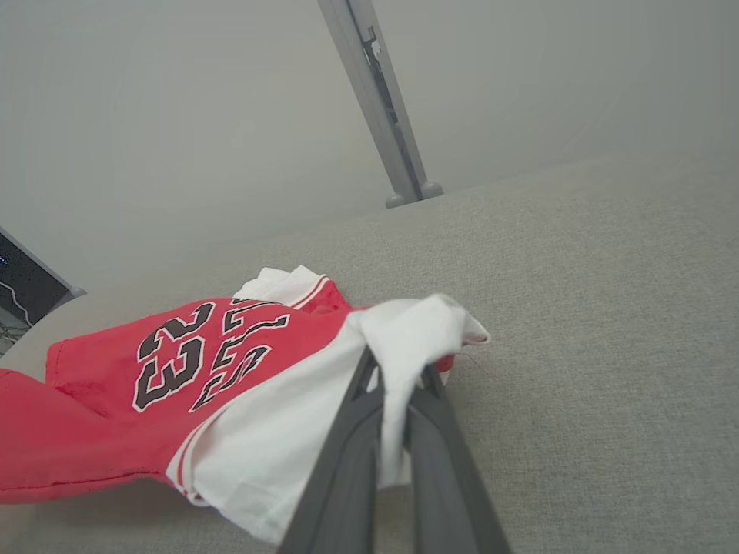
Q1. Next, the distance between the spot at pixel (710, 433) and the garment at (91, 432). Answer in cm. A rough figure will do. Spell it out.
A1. thirty-six centimetres

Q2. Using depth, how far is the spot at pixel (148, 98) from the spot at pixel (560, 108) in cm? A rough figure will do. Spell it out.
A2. seventy centimetres

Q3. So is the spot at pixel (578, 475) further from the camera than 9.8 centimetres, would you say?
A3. yes

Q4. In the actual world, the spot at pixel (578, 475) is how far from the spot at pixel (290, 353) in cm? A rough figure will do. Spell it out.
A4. sixteen centimetres

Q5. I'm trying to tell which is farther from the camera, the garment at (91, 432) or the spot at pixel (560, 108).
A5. the spot at pixel (560, 108)

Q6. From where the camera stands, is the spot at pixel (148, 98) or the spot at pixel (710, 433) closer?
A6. the spot at pixel (710, 433)

